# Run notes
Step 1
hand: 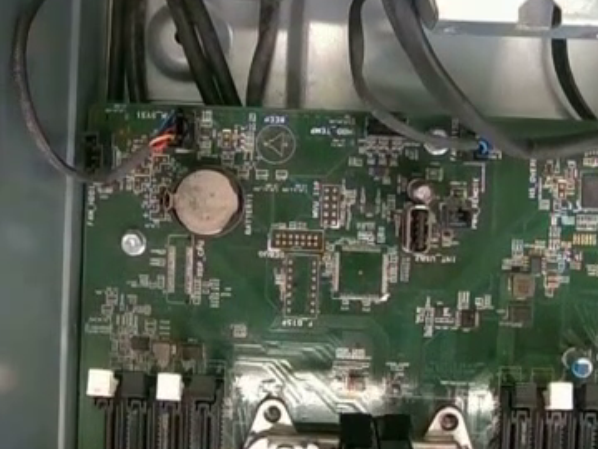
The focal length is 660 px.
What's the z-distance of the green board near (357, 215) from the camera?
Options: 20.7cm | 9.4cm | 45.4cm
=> 20.7cm
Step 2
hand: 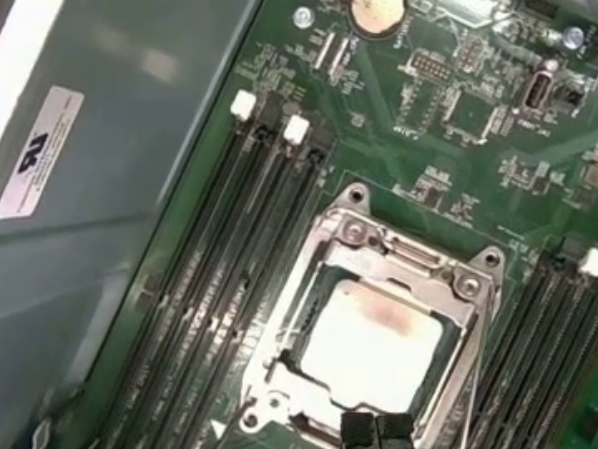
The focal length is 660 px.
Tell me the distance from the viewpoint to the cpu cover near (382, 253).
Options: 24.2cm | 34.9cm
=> 24.2cm
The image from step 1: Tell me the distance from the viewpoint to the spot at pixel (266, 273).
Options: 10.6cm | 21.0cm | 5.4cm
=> 21.0cm
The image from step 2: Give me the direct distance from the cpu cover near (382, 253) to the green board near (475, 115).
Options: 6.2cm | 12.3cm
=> 6.2cm
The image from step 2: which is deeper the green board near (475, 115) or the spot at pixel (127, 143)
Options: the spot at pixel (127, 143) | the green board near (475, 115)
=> the green board near (475, 115)
